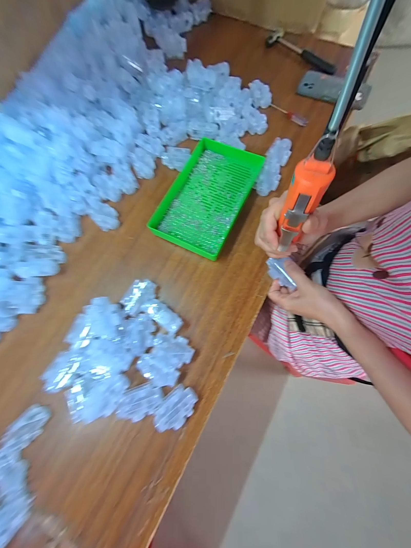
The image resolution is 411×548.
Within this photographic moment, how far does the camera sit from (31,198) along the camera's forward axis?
0.422m

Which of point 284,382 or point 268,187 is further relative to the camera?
point 284,382

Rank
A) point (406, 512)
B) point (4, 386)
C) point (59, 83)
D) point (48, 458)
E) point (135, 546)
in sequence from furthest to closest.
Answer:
point (406, 512), point (59, 83), point (4, 386), point (48, 458), point (135, 546)

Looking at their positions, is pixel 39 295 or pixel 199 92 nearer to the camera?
pixel 39 295

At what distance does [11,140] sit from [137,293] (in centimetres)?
39.0

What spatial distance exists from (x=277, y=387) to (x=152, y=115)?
1.145 metres

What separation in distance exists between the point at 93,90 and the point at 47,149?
7.56 inches

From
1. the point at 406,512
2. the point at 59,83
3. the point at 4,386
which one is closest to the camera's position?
the point at 4,386

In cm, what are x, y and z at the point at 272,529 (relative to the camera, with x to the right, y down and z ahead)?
(27.4, 104.7, 82.9)

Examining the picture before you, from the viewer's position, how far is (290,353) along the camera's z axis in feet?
1.450

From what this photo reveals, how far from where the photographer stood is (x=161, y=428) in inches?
12.19

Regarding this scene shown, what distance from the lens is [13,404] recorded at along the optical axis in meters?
0.346

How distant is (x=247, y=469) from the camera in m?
0.848

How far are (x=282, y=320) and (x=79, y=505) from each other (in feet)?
1.507

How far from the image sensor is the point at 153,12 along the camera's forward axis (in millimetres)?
556

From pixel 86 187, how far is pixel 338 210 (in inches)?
18.46

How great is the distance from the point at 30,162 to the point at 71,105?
0.563 ft

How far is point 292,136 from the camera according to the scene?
48.4cm

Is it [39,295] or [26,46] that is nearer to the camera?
[39,295]

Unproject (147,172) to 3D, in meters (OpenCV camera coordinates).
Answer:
(-0.129, -0.229, 0.455)

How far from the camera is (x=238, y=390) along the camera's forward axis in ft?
3.103

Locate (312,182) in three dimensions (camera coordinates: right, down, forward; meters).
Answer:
(0.095, -0.081, 0.179)

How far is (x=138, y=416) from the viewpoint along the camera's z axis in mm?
317
